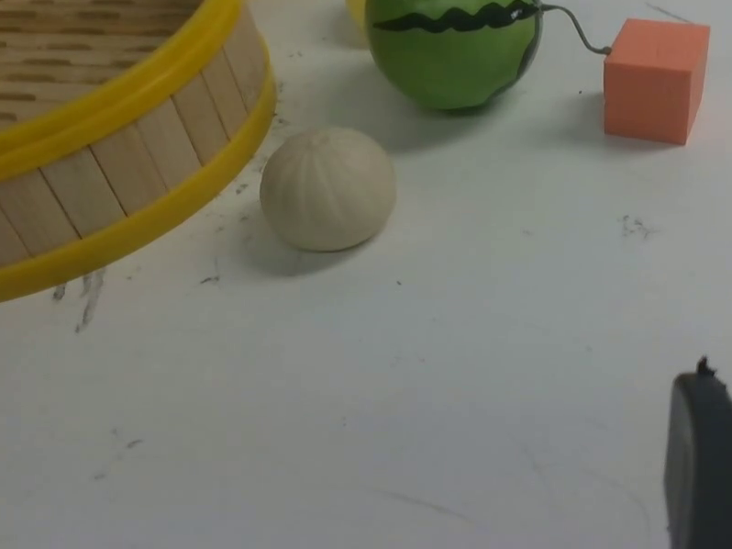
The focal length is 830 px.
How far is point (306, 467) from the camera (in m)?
0.256
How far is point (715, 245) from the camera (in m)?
0.294
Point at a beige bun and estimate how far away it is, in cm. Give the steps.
Position in the image: (328, 189)
Opposite edges: (260, 189), (396, 189)
Apparent span = 396 − 260 = 136 px
True span ≈ 5.1 cm
Depth = focal length × true span / apparent span = 830 × 5.1 / 136 = 31.1 cm
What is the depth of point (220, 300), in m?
0.314
